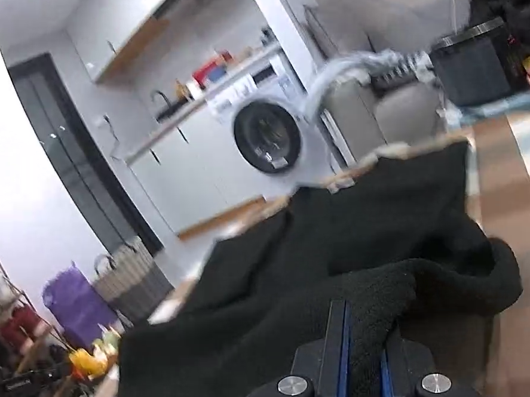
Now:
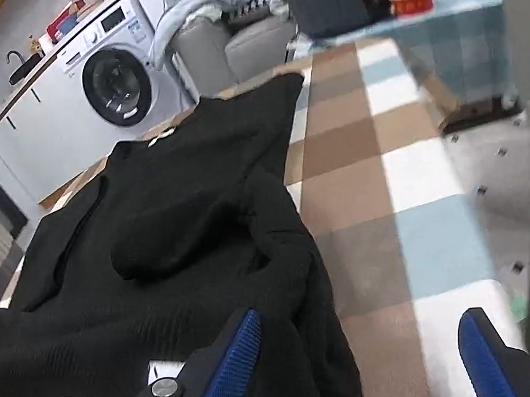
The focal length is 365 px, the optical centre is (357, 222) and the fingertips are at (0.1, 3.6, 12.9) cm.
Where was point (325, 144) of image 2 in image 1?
[496, 197]
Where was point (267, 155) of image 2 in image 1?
[455, 202]
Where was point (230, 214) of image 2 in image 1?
[437, 241]
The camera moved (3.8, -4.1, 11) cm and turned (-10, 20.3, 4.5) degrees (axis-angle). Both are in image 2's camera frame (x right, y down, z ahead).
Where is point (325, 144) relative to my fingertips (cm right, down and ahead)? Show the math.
Match in image 1: (496, 197)
Lens distortion: too large to triangulate
Depth ≈ 33.2 cm
Right of the camera = (x − centre x) × depth ÷ focal length = (325 − 357) × 33.2 ÷ 365 = -2.9 cm
Down from the camera = (y − centre y) × depth ÷ focal length = (144 − 222) × 33.2 ÷ 365 = -7.1 cm
From the fingertips = (right, down, depth) − fingertips = (-2.9, -7.1, 33.2) − (0.1, 3.6, 12.9) = (-3.0, -10.7, 20.3) cm
If I closed now, would that point be between the fingertips? no
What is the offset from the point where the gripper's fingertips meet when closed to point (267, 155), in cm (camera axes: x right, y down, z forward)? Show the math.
Match in image 1: (455, 202)
Lens distortion: too large to triangulate
Depth ≈ 33.5 cm
Right of the camera ≈ -8.5 cm
Down from the camera ≈ -6.3 cm
From the fingertips = (right, down, depth) − fingertips = (-8.5, -6.3, 33.5) − (0.1, 3.6, 12.9) = (-8.6, -9.9, 20.6) cm
If I closed now, would that point be between the fingertips? no
